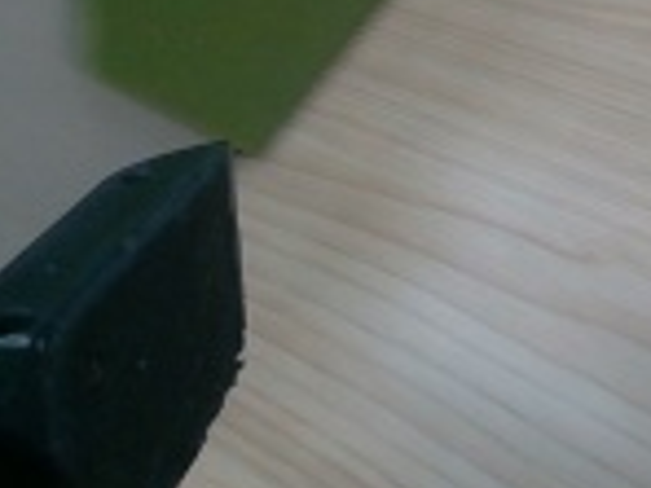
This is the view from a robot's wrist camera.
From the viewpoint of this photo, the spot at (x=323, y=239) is 25 cm away.
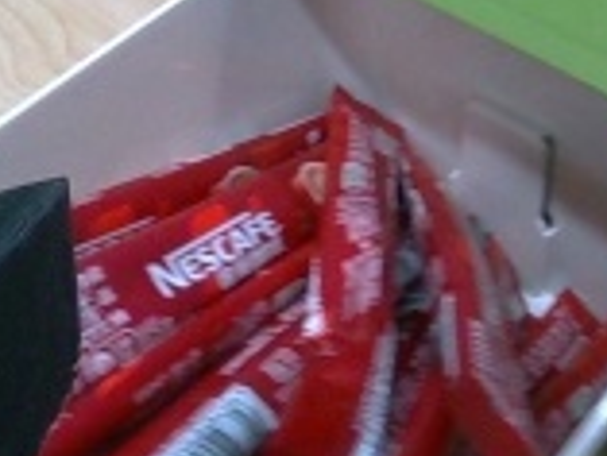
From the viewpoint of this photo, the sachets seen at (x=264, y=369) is 18 cm away.
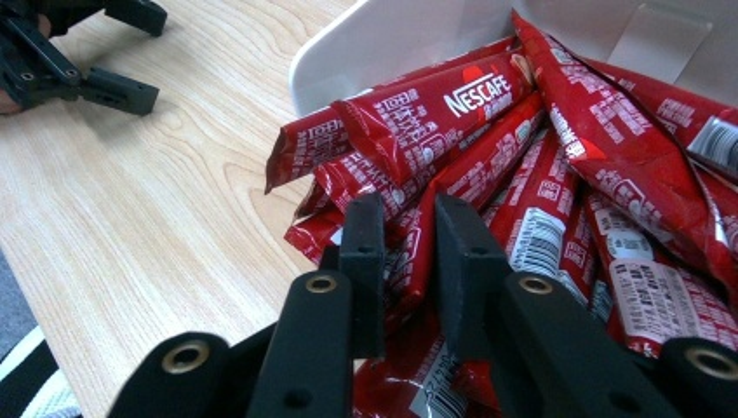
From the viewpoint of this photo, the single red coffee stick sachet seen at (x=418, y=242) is 9 cm away.
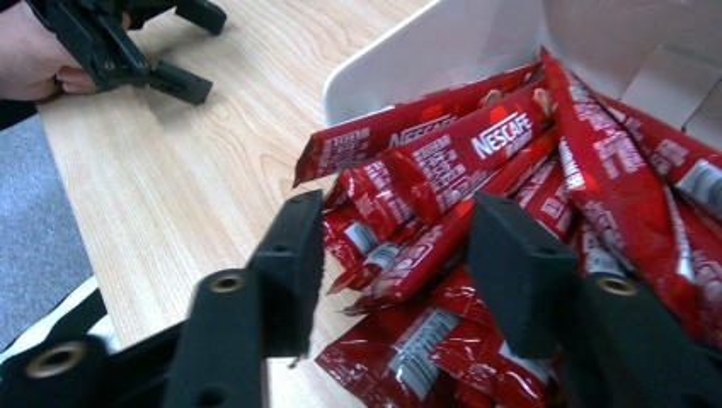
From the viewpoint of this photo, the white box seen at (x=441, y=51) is 15 cm away.
